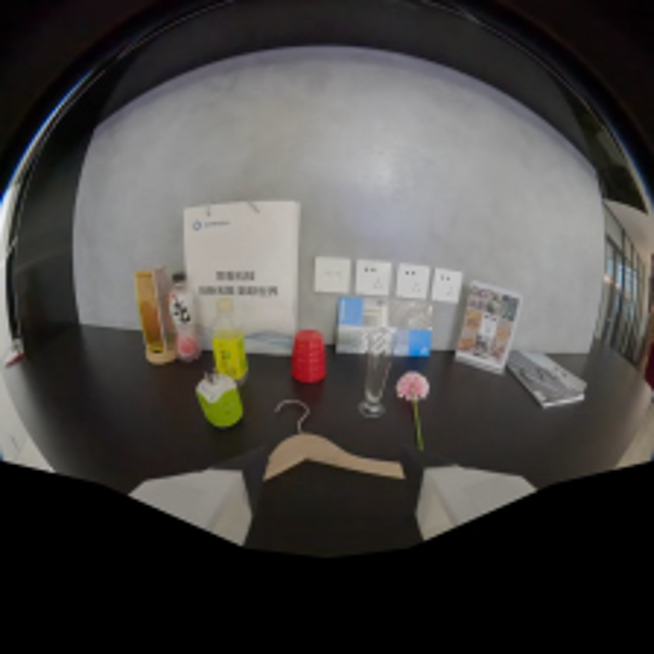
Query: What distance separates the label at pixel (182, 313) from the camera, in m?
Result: about 0.486 metres
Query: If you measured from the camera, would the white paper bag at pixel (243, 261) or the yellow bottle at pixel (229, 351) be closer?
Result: the yellow bottle
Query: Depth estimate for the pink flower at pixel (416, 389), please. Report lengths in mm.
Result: about 459 millimetres
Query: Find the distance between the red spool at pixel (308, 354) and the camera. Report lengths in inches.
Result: about 19.1 inches
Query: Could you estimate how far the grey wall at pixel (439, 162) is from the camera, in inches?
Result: about 19.8 inches
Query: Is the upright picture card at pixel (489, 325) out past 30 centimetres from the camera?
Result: yes
